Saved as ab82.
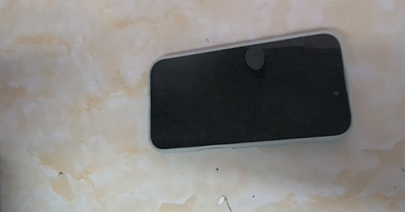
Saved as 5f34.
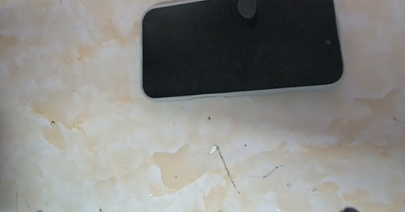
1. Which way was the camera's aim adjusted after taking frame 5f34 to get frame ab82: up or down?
Up.
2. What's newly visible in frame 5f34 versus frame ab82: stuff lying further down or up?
Down.
